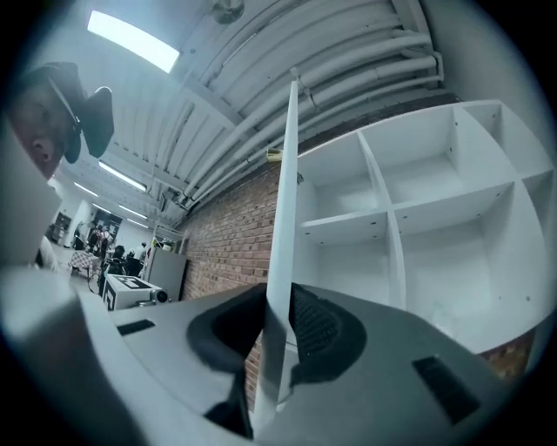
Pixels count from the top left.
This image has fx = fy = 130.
true distance the point at [228, 283] to the point at [390, 145] = 127.3cm
distance from camera to the point at [282, 301] = 9.4cm
the point at [224, 272] depth (from camera) = 105.0cm
direct distance the point at [224, 272]–the point at [306, 213] = 90.7cm
distance between the point at [282, 301] and the point at [395, 252] = 24.0cm
sensor-to-point at [223, 261] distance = 112.2cm
the point at [228, 283] observed depth = 96.5cm
the point at [306, 213] vs the point at [395, 252] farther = the point at [306, 213]
